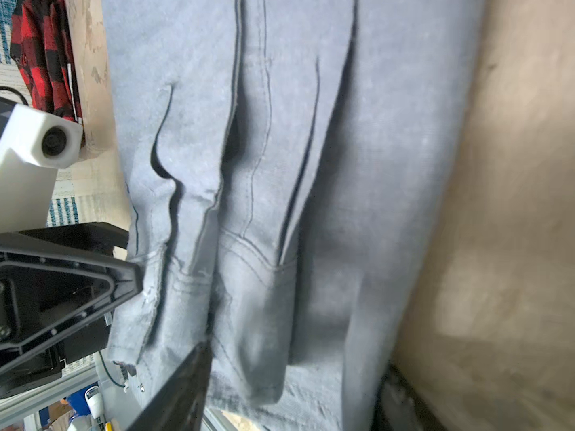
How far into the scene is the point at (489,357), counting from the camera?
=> ~7.3 cm
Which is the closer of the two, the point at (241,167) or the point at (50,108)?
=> the point at (241,167)
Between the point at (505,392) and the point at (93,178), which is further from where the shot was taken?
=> the point at (93,178)
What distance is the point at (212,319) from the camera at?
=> ~14.4 cm
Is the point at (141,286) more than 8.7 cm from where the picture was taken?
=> yes
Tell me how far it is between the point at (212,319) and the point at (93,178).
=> ~36.3 cm
